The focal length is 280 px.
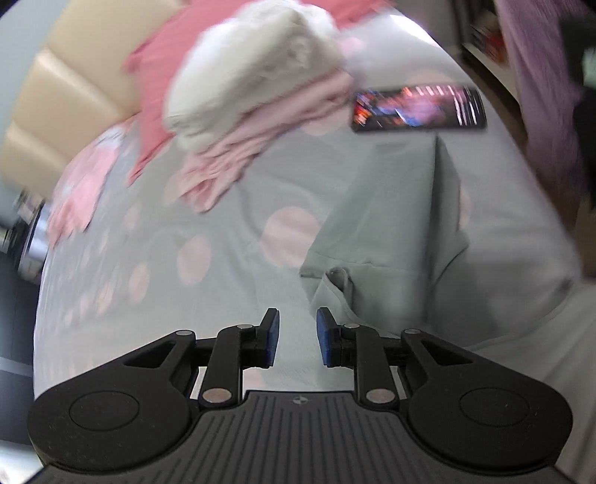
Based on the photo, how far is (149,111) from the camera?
532 mm

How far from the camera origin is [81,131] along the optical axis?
2.640ft

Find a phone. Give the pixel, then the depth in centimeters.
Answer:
(418, 109), 24.4 centimeters

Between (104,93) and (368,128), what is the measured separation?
3.243 ft

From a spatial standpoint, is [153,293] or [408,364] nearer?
[408,364]

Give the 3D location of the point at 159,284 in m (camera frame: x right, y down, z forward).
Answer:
(-0.198, 0.050, 0.354)

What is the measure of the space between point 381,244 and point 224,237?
0.191m

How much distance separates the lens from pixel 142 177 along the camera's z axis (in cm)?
52.7

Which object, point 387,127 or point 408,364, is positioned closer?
point 408,364

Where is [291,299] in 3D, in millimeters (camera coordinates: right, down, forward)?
(-8, 45, 243)

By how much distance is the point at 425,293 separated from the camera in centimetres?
17.6

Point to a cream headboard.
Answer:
(56, 108)

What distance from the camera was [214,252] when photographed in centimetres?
31.5

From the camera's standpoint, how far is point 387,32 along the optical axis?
1.044 feet

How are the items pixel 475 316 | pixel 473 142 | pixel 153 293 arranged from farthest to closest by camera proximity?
pixel 153 293
pixel 473 142
pixel 475 316

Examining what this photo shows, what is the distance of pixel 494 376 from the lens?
0.187ft

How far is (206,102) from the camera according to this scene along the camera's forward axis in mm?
264

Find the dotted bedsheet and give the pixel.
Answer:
(209, 238)

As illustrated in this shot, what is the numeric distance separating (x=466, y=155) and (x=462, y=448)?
243 millimetres

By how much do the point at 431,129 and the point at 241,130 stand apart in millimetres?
226
